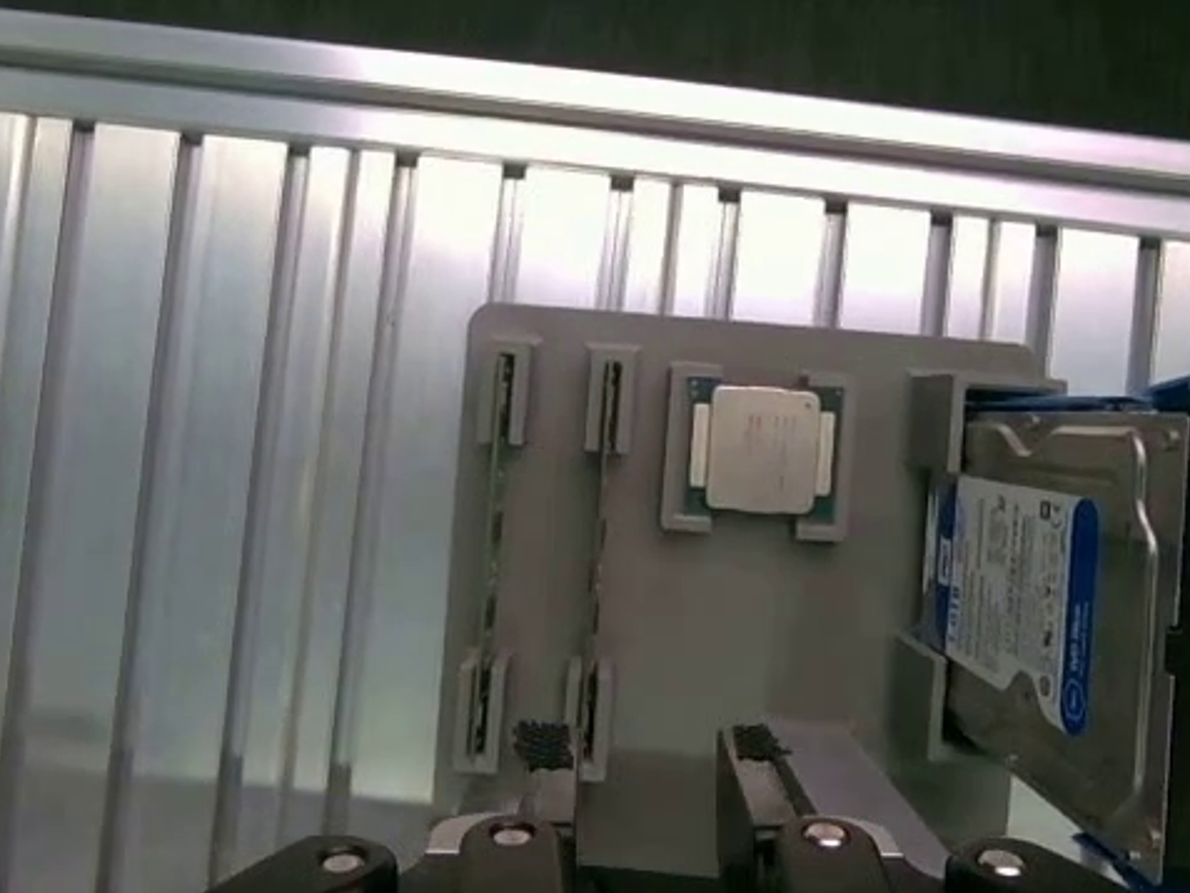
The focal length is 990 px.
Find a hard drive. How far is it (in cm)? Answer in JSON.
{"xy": [1041, 599], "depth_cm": 26.0}
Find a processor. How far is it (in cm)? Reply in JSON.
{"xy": [757, 447], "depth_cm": 34.0}
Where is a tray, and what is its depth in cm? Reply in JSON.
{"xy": [757, 627], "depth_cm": 35.1}
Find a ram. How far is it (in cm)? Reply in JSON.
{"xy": [597, 574], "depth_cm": 34.6}
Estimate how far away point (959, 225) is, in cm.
36.5
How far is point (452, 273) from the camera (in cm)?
35.9
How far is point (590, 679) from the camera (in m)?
0.335
